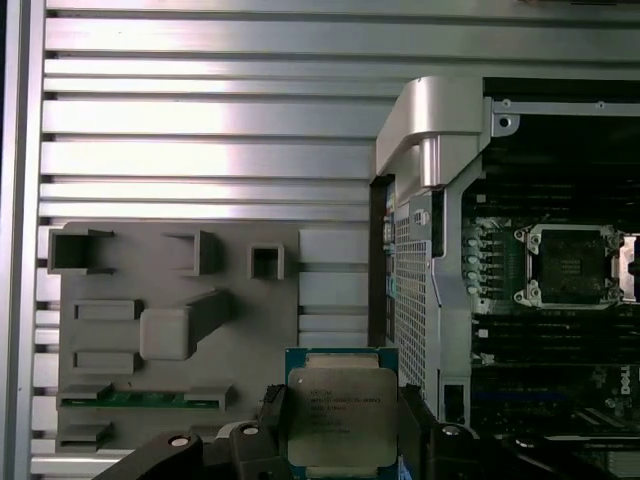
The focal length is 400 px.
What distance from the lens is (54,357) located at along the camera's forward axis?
1.198 ft

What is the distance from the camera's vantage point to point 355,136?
37.3 centimetres

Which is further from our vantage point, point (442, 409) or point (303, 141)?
point (303, 141)

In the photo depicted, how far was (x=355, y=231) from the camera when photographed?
371mm

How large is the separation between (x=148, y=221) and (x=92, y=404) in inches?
6.54

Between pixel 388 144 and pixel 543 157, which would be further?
pixel 543 157

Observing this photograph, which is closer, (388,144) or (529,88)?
(529,88)

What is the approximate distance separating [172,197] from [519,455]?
34.5cm

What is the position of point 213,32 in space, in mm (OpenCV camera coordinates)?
(-100, -203, 375)

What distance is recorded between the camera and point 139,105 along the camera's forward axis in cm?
37.4

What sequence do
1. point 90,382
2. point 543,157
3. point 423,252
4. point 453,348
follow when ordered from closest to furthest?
point 453,348 < point 423,252 < point 543,157 < point 90,382

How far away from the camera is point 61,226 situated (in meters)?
0.37

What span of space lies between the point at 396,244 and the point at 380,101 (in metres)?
0.15

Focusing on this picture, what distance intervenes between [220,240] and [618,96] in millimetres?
304

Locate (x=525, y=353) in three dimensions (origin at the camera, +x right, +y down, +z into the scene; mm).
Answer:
(182, 95, 347)

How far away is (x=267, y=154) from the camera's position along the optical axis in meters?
0.37

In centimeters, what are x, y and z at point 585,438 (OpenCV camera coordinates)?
(18.9, 13.7, 27.7)

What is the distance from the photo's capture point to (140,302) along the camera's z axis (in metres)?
0.36

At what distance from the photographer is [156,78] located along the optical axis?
37.4 cm

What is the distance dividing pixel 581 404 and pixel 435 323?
0.733 feet

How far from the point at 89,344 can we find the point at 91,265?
0.237 ft

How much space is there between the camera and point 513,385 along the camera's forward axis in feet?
1.14

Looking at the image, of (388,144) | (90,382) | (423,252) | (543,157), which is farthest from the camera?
(90,382)
